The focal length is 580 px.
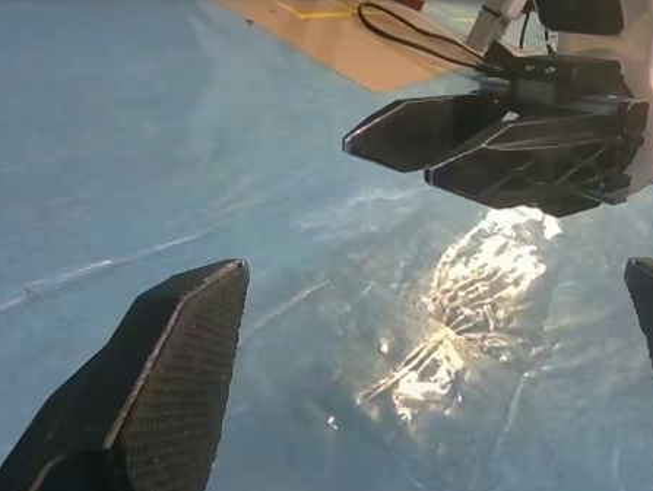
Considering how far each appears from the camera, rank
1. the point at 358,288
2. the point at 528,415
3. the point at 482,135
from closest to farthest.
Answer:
the point at 482,135, the point at 528,415, the point at 358,288

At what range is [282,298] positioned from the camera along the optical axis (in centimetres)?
27.3

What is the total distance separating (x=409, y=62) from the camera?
2.369 ft

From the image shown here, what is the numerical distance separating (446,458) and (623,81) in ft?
0.549

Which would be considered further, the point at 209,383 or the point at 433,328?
the point at 433,328

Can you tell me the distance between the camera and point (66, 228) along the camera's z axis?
26.5 cm

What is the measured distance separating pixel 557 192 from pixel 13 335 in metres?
0.203

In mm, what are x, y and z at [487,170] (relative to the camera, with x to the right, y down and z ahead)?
(52, -24, 182)

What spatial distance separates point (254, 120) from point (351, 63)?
241 millimetres

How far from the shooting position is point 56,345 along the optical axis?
21.4 centimetres

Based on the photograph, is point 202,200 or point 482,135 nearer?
point 482,135

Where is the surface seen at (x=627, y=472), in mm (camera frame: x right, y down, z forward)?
(138, 105, 254)

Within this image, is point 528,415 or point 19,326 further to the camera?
point 528,415

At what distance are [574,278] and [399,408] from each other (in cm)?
20.9

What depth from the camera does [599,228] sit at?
0.476 meters

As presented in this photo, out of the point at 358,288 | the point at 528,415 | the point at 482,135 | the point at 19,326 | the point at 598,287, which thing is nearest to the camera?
the point at 482,135

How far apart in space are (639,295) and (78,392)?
0.087 m

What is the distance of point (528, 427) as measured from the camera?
0.257 m

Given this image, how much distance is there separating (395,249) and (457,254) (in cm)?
4.7

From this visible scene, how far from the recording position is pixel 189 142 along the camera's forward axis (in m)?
0.365

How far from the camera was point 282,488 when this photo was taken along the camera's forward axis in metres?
0.196

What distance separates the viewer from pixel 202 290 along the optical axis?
87mm

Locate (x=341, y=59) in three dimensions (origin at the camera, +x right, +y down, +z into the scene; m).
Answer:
(0.017, -0.204, 0.620)
